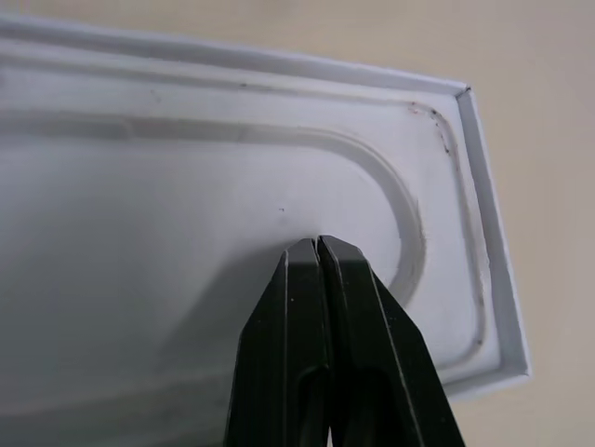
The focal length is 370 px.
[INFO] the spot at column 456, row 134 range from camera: 13.1 centimetres
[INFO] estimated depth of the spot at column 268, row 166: 10.3 centimetres
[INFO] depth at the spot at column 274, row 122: 10.6 centimetres
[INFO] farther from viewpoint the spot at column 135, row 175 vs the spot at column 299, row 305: The spot at column 135, row 175
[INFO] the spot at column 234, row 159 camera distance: 10.0 centimetres
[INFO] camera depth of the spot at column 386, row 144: 12.0 centimetres
